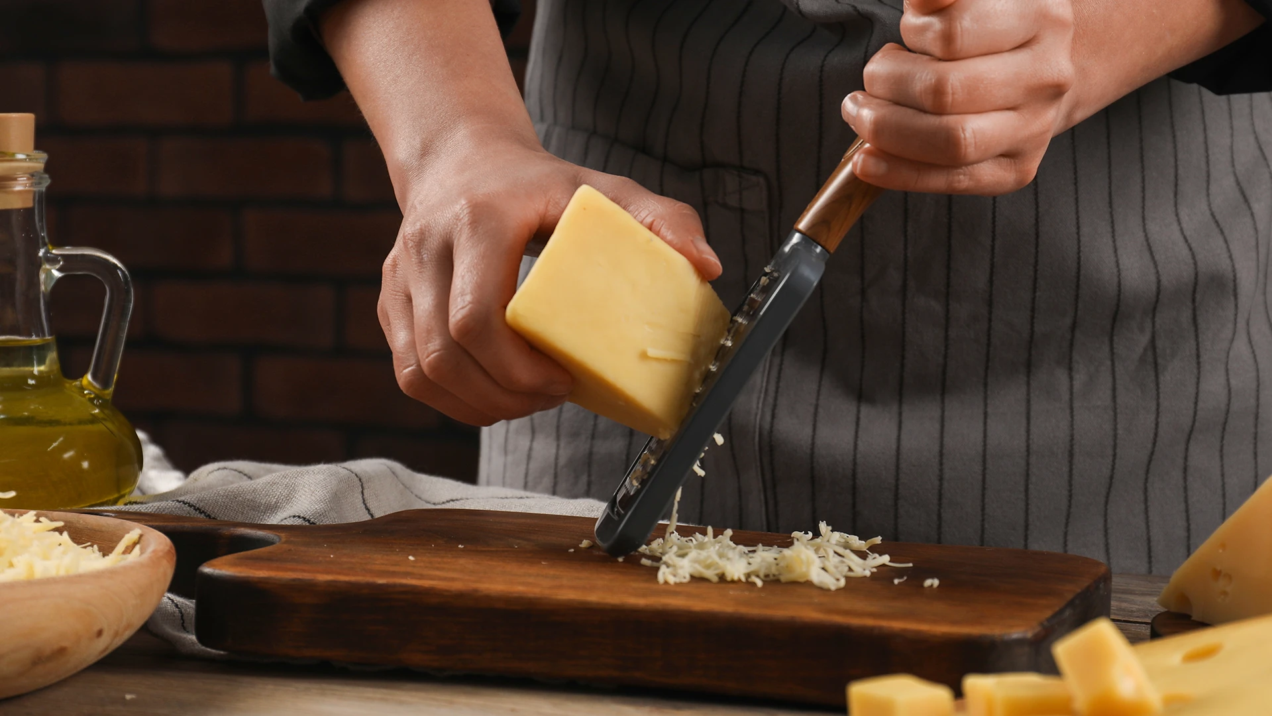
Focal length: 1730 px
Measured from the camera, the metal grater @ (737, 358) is 0.856 m away.
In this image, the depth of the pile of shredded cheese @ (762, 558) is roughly 0.860 m.
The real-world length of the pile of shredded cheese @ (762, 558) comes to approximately 0.144 m.
